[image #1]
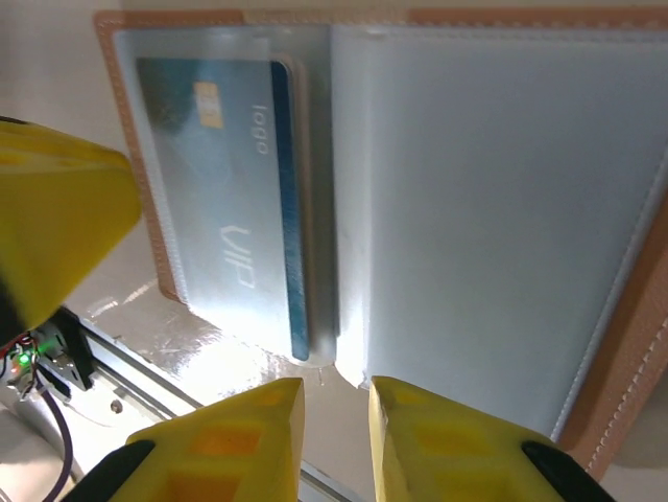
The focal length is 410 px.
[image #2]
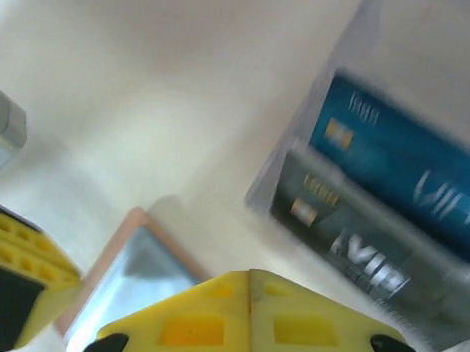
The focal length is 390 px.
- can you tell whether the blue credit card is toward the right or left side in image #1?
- left
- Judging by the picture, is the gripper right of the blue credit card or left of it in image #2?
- left
